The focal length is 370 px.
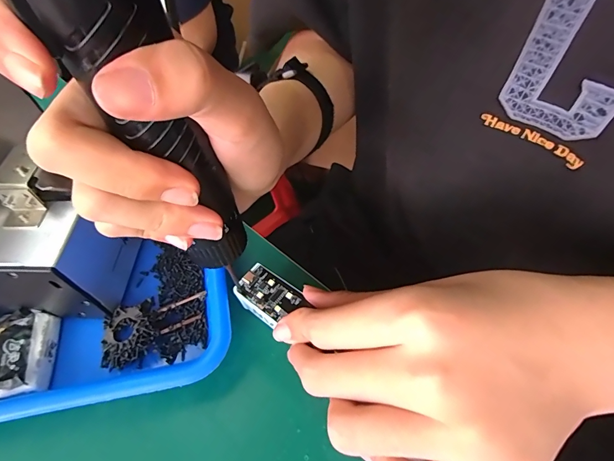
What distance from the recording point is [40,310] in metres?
0.252

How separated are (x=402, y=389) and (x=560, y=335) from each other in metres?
0.070

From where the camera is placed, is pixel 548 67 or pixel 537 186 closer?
pixel 548 67

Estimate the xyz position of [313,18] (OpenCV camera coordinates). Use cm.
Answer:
(0.4, -16.6, 29.2)

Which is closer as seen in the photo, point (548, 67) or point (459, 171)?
point (548, 67)

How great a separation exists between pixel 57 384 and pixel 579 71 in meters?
0.364

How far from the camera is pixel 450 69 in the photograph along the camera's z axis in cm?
24.9

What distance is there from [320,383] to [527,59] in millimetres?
206

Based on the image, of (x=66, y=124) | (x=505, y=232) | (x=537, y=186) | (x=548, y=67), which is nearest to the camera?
(x=66, y=124)

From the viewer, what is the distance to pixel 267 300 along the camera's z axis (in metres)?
0.235

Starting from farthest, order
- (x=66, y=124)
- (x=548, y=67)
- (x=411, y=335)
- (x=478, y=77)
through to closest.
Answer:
1. (x=478, y=77)
2. (x=548, y=67)
3. (x=411, y=335)
4. (x=66, y=124)

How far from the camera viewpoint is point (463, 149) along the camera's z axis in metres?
0.282

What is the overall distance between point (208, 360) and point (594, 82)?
26.0 cm

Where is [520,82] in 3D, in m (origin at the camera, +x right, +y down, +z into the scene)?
(0.124, -0.087, 0.230)

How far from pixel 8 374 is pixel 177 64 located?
0.777 ft

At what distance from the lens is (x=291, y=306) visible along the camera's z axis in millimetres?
231

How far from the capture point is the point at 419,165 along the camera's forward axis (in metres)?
0.305

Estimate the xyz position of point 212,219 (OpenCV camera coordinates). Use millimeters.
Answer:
(-42, -5, 159)

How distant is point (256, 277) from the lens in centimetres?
24.7

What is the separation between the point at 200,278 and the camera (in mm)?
279

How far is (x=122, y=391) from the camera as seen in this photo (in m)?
0.215

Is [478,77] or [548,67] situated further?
[478,77]

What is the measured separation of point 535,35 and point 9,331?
1.213 feet
